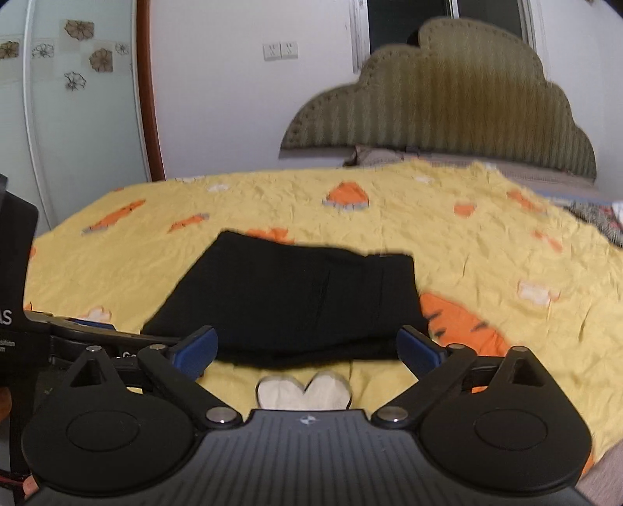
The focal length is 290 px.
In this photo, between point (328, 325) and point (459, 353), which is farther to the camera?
point (328, 325)

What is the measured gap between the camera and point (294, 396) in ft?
0.690

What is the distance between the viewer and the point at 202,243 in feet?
1.454

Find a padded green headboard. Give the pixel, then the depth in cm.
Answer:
(440, 109), 117.2 cm

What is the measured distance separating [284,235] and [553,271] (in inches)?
17.06

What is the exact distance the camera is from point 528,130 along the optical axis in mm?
1146

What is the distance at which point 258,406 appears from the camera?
0.664ft

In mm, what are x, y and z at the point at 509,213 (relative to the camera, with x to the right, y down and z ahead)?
(458, -115, 546)

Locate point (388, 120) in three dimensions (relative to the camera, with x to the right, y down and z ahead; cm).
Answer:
(37.4, -68.0, 123.3)

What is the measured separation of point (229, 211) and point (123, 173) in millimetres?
1038

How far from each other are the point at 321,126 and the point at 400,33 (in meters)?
0.691

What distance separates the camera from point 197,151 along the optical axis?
1.402m

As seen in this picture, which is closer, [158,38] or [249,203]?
[249,203]

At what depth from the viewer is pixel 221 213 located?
555 mm

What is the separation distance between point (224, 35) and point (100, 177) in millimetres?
914

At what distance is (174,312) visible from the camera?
266mm

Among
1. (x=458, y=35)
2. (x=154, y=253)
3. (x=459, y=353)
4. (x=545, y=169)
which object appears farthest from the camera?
(x=545, y=169)

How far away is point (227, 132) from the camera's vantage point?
52.90 inches
